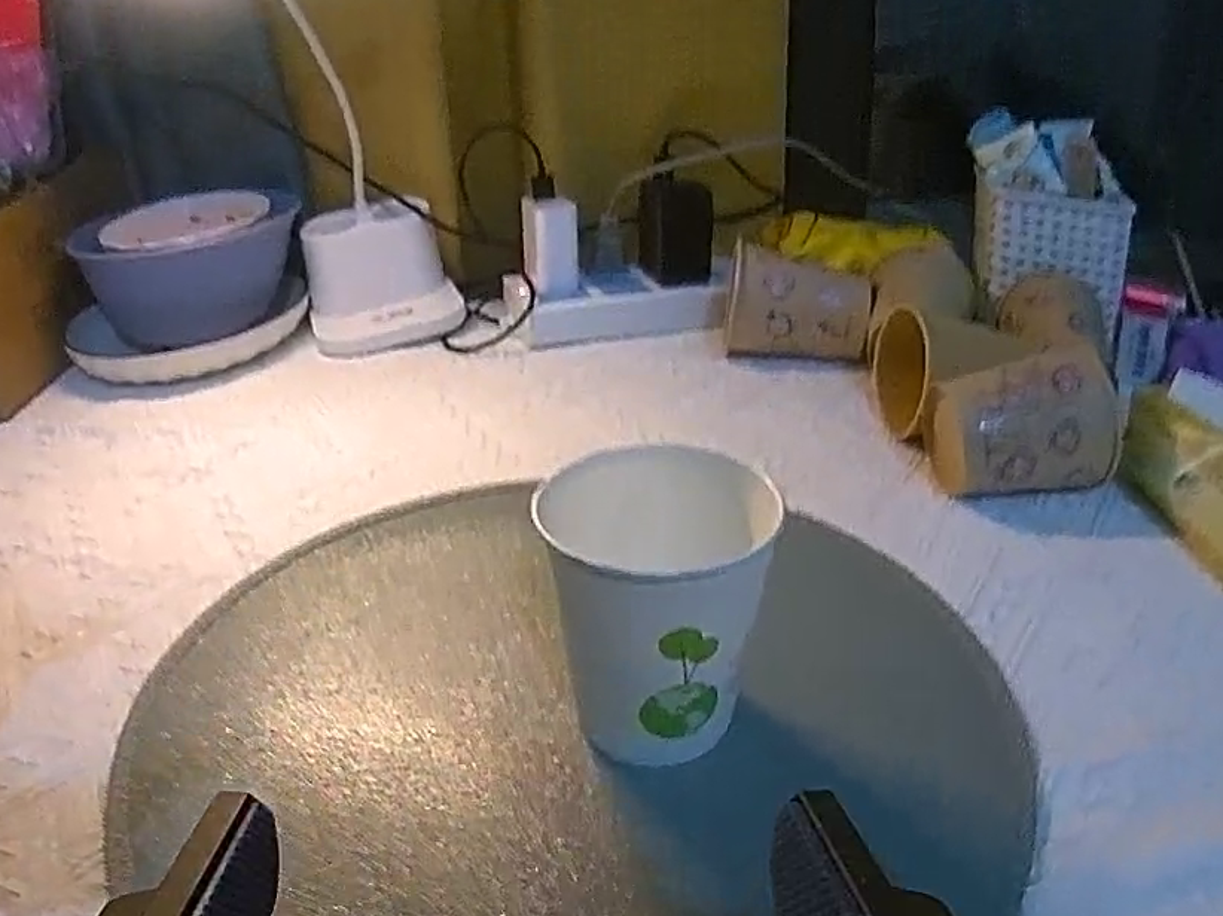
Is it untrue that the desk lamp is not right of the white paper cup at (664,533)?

no

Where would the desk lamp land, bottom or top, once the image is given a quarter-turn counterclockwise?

bottom

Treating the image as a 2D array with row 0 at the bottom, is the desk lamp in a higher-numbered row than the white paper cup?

yes

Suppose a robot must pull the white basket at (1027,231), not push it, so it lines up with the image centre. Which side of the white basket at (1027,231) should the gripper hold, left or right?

left

